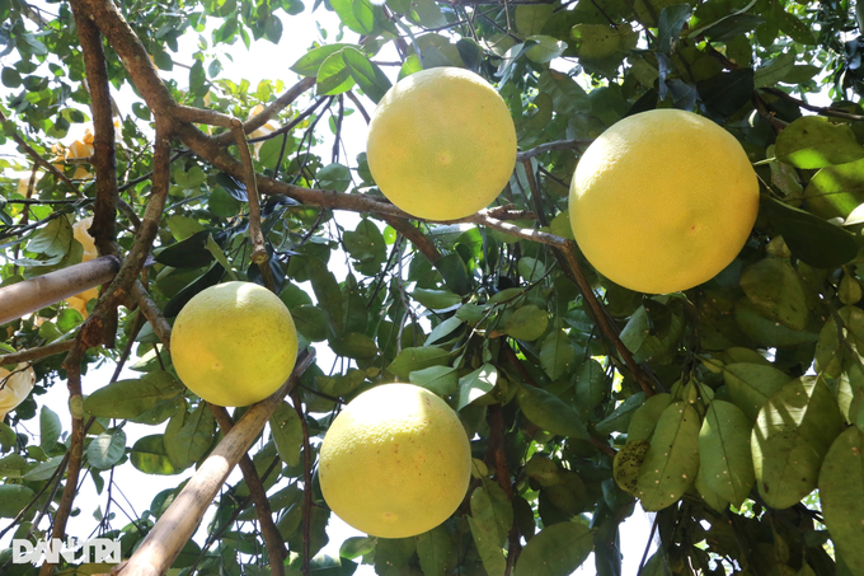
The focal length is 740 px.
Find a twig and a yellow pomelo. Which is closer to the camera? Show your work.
Twig: at (253, 209), depth ~ 80.5 cm
Yellow pomelo: at (663, 201), depth ~ 63.0 cm
Depths: 63.0 < 80.5
Answer: yellow pomelo
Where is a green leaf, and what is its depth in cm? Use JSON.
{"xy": [793, 440], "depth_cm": 58.3}
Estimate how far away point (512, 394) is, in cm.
87.7
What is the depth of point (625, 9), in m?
0.894
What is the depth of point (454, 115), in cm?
71.4
